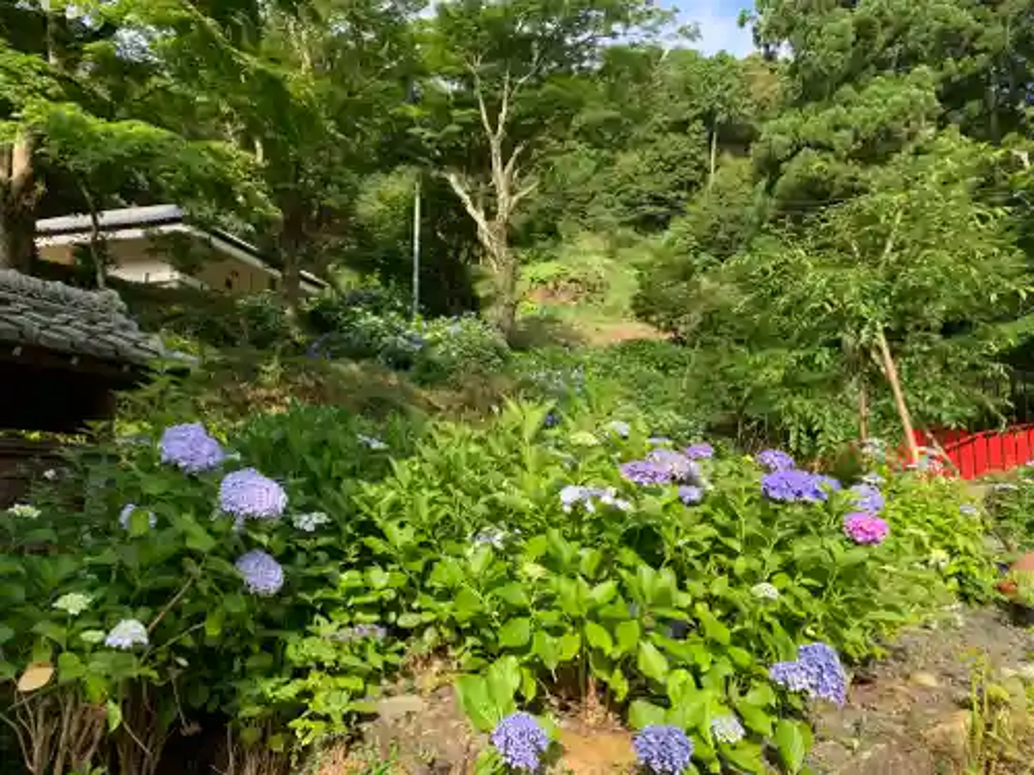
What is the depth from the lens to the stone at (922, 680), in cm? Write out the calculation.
Edge pixels: (910, 676), (939, 685)
Actual size across the line of sight ~ 11.5 cm
Apparent size = sqrt((939 - 910)**2 + (685 - 676)**2) = 30 px
Focal length ~ 840 px
Depth = focal length * actual size / apparent size = 840 * 11.5 / 30 = 322.0 cm
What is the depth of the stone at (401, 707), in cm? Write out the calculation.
Edge pixels: (375, 712), (427, 703)
Actual size across the line of sight ~ 16.1 cm
Apparent size = sqrt((427 - 375)**2 + (712 - 703)**2) = 53 px
Depth = focal length * actual size / apparent size = 840 * 16.1 / 53 = 255.2 cm
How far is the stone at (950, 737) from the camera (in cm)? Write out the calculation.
Edge pixels: (959, 710), (959, 759)
Actual size across the line of sight ~ 15.8 cm
Apparent size = 759 - 710 = 49 px
Depth = focal length * actual size / apparent size = 840 * 15.8 / 49 = 270.9 cm
